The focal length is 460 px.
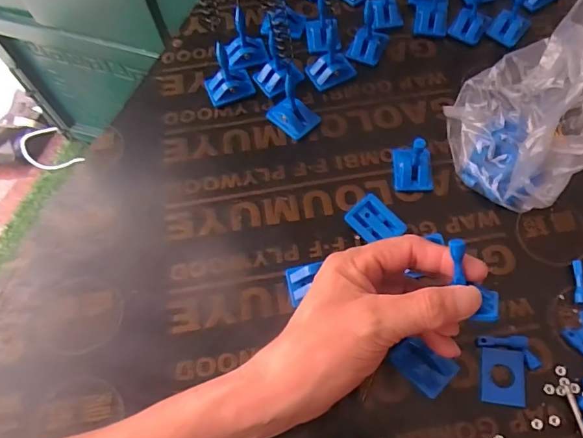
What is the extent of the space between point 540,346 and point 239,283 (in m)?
0.24

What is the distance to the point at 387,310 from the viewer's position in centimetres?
26.2

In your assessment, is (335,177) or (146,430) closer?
(146,430)

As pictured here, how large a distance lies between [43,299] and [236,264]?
6.62 inches

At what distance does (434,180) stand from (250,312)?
0.668ft

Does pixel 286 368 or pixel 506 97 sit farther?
pixel 506 97

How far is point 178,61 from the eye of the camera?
1.670 feet

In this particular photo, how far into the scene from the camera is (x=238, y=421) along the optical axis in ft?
0.85

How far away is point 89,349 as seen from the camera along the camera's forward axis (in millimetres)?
368

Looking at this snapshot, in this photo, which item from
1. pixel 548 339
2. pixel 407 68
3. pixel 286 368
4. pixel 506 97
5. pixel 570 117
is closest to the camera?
pixel 286 368

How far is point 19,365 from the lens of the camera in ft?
1.23

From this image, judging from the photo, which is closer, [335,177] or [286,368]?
[286,368]

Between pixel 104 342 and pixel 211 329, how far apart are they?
0.275ft

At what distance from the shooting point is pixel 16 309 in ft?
1.33

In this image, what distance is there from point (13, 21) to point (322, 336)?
1.28m

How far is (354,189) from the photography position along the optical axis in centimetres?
41.7

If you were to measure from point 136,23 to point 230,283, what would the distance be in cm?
76.8

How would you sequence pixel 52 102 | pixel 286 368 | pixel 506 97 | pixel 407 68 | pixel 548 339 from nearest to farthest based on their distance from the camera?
pixel 286 368 < pixel 548 339 < pixel 506 97 < pixel 407 68 < pixel 52 102

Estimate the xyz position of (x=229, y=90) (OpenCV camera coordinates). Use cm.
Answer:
(-6.0, -12.6, 46.9)

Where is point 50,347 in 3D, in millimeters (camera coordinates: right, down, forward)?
(-191, 103, 377)

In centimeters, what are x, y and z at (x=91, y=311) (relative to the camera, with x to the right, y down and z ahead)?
(-16.4, 7.7, 38.9)

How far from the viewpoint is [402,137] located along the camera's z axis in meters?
0.44

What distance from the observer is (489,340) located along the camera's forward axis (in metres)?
0.34
